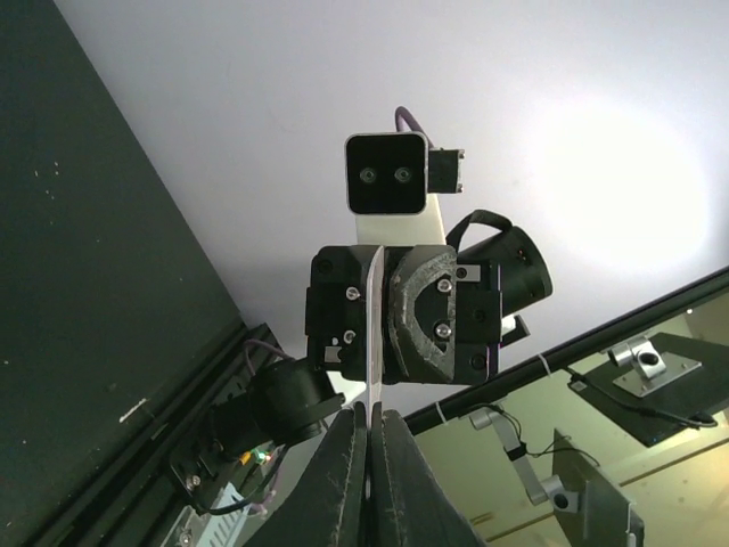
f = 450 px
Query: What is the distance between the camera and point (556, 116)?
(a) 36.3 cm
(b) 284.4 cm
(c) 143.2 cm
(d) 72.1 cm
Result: d
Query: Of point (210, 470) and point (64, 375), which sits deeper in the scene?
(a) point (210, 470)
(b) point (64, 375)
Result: a
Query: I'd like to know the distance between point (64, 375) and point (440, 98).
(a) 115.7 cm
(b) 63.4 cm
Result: b
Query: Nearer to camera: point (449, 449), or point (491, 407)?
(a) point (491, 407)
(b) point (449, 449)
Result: a
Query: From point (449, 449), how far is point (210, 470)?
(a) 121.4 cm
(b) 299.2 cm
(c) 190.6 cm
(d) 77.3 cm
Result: b
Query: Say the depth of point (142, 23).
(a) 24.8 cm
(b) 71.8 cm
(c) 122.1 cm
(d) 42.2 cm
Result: b
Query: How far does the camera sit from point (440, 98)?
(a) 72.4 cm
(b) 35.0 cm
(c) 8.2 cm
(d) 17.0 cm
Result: a
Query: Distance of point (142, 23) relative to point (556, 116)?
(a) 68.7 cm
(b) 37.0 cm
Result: a
